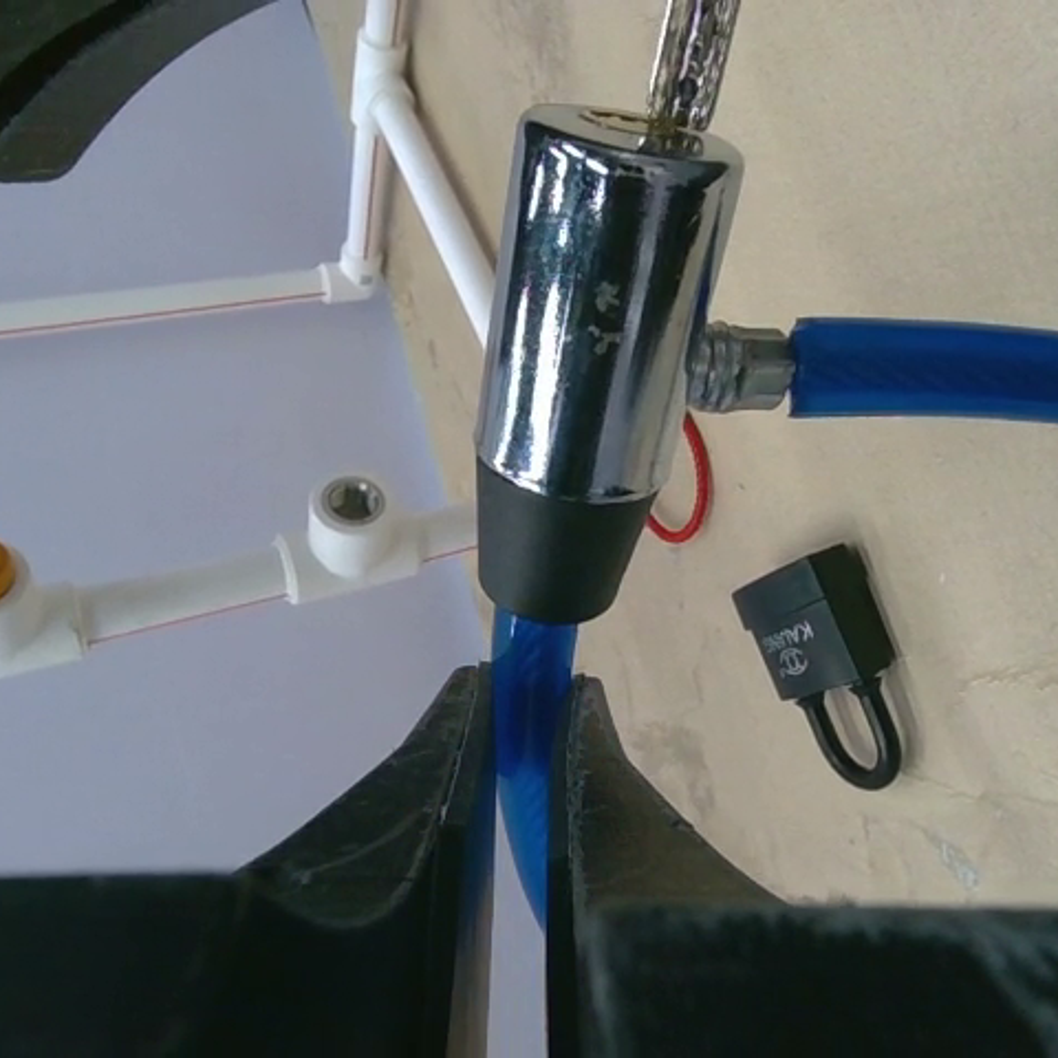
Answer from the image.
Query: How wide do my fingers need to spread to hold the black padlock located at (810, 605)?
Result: 4.5 cm
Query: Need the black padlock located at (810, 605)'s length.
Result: 8.5 cm
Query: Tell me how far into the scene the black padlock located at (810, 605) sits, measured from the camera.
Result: 34.1 cm
